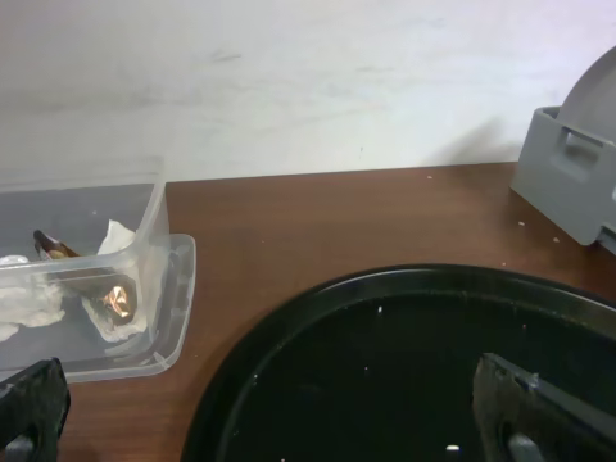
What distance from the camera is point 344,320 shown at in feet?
1.149

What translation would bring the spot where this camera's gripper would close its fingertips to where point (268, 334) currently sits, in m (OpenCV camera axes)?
(-0.022, 0.046, 0.228)

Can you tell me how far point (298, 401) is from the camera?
0.925ft

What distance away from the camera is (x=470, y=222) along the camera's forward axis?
1.637ft

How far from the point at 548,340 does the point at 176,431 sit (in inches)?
11.16

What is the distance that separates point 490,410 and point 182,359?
0.887 feet

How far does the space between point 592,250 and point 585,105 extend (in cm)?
16.1

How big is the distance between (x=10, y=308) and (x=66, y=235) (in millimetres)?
158

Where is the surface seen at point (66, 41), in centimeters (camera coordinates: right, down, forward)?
(-30.4, -23.8, 49.7)

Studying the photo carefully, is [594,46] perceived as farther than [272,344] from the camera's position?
Yes

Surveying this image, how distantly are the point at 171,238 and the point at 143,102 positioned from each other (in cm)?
22.0

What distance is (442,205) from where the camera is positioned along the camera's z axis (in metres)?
0.535

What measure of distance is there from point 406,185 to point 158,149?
0.355 meters

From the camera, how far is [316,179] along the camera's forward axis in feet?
2.009

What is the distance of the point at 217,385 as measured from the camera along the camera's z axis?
272 millimetres

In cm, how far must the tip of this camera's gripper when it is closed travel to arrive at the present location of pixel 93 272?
21.9

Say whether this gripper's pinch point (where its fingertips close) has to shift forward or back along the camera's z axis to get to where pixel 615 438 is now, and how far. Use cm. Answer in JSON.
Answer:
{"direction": "back", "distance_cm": 3.2}

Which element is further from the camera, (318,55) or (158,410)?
(318,55)

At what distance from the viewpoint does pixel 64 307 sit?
28.9 centimetres

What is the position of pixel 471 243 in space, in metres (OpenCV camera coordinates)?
(0.174, 0.013, 0.461)

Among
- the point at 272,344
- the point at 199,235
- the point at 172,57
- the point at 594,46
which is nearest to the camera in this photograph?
the point at 272,344

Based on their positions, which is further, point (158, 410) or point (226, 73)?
point (226, 73)

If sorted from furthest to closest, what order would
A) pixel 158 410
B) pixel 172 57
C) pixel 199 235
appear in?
pixel 172 57
pixel 199 235
pixel 158 410

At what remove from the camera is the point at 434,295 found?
0.377 meters

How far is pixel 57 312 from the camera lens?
29.0cm

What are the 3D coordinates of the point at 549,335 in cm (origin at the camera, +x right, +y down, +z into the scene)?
(18.8, 8.2, 33.8)

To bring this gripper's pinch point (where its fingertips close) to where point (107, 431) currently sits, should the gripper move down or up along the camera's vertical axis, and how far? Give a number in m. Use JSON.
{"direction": "down", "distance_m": 0.099}
